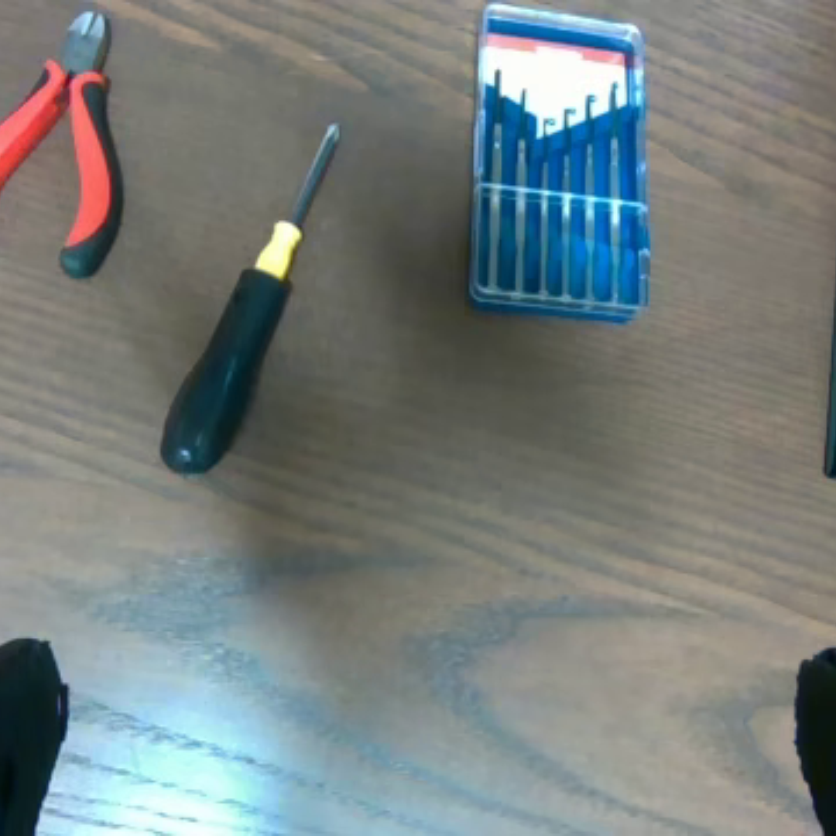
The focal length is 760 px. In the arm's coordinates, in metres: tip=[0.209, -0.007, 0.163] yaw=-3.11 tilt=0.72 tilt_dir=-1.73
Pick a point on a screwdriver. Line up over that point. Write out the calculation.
Screwdriver: pixel (207, 409)
Spot straight below the gripper: (347, 634)
Offset right in the picture ≈ -0.051 m
Offset up in the picture ≈ 0.075 m
Picture right, in the arm's axes = (cos(yaw), sin(yaw)) = (cos(-3.11), sin(-3.11)) = (-1.000, -0.032)
Picture up, in the arm's axes = (-sin(yaw), cos(yaw)) = (0.032, -1.000)
Move = offset right × picture right + offset up × picture up = -0.051 × (-1.000, -0.032) + 0.075 × (0.032, -1.000) = (0.053, -0.073) m
Target = tip + move = (0.209, -0.007) + (0.053, -0.073) = (0.262, -0.080) m
Distance to move = √(0.053² + (-0.073)²) = 0.090 m
Lined up already (within 0.02 m)? 0.090 ≥ 0.02, so no
